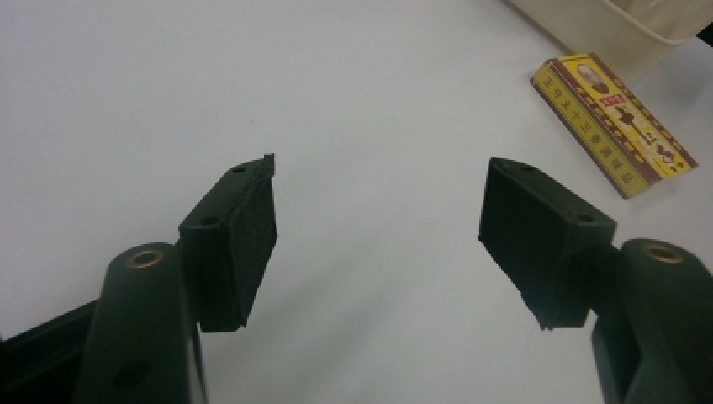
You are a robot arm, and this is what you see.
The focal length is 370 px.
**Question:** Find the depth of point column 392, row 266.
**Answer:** 19 cm

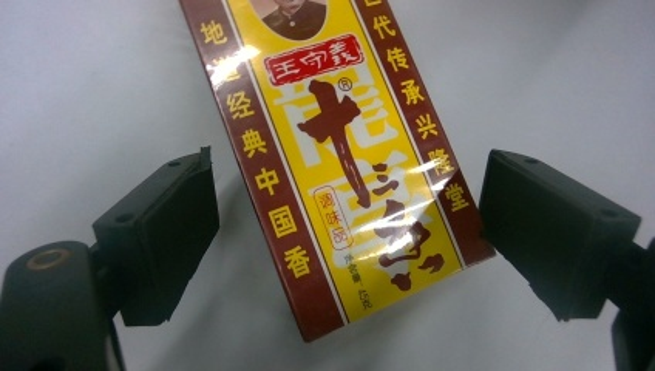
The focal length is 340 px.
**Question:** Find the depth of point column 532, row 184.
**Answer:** 7 cm

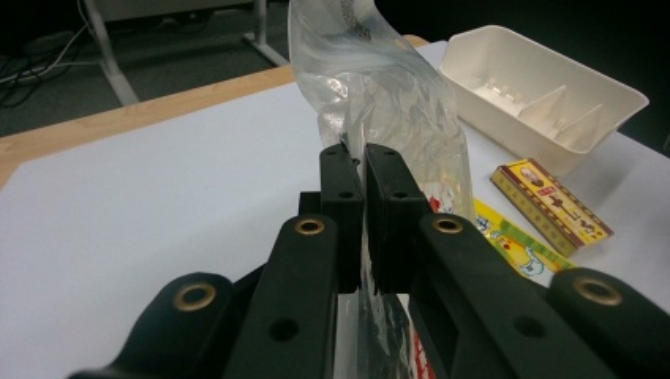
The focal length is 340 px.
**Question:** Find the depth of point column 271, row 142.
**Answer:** 41 cm

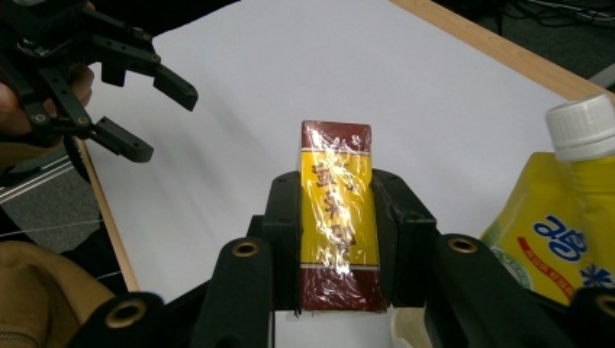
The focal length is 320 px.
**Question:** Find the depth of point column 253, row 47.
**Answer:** 49 cm

